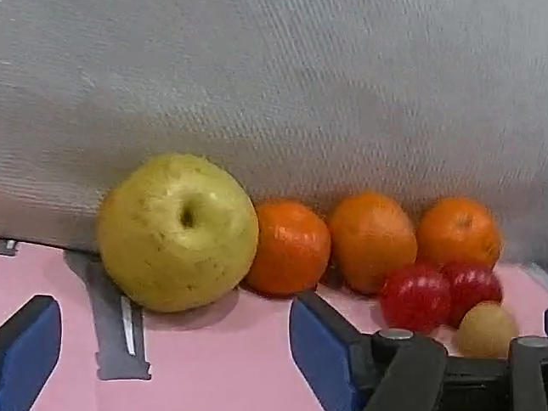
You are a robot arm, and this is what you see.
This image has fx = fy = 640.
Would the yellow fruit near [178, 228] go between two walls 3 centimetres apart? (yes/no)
No.

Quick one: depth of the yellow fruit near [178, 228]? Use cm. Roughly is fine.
22 centimetres.

